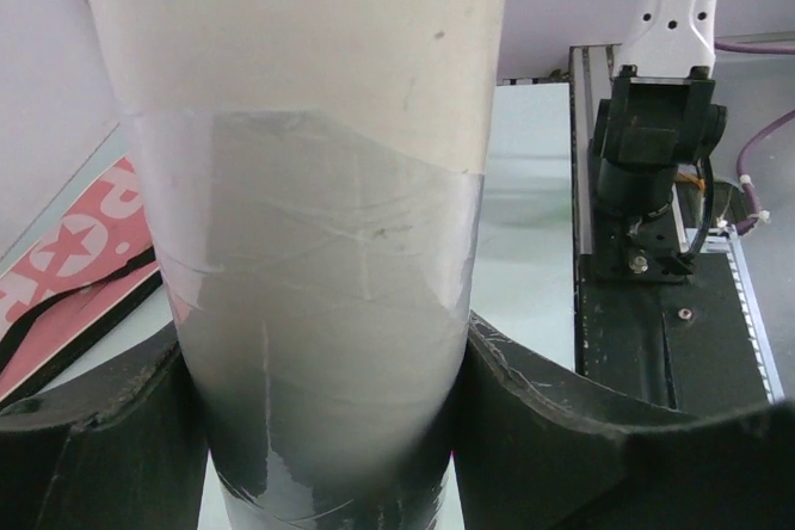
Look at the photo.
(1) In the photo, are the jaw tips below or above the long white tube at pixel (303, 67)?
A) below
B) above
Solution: A
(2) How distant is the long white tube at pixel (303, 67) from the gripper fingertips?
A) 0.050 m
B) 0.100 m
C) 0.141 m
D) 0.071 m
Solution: B
